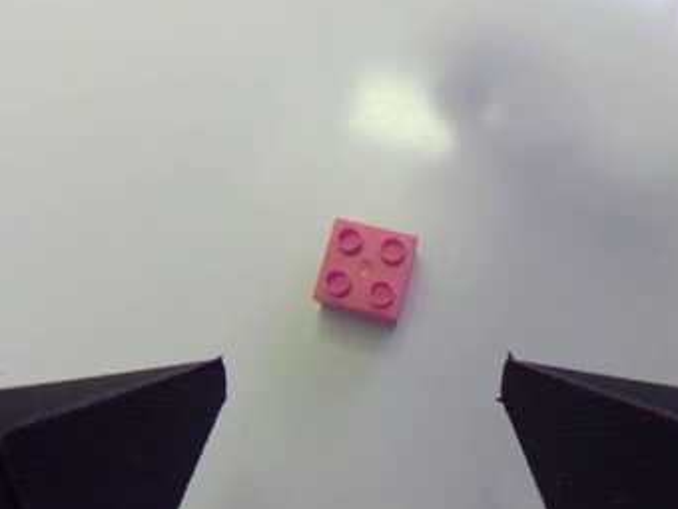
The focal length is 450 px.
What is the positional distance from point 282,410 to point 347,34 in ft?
0.589

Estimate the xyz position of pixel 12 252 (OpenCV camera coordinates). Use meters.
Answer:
(-0.185, -0.001, 0.209)

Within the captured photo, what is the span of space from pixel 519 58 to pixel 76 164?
238mm

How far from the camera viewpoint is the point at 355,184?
0.624 ft

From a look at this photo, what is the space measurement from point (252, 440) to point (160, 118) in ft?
0.528

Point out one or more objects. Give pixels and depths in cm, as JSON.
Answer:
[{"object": "square red brick", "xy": [365, 272], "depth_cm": 16.0}]

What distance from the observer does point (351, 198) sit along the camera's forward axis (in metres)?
0.189

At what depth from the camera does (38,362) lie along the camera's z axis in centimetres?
19.0

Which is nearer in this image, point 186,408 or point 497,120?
point 186,408

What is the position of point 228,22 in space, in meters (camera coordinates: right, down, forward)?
(-0.063, -0.129, 0.225)

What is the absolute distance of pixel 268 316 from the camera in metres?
0.181

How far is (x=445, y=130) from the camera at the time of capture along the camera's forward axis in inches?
7.54

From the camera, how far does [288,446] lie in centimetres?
16.7

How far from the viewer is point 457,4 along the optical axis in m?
0.210

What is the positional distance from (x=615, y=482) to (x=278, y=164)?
0.175 metres

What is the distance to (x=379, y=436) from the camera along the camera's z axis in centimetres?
16.4

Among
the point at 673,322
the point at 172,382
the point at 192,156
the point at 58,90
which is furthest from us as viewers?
the point at 58,90

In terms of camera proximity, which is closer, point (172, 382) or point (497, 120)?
point (172, 382)
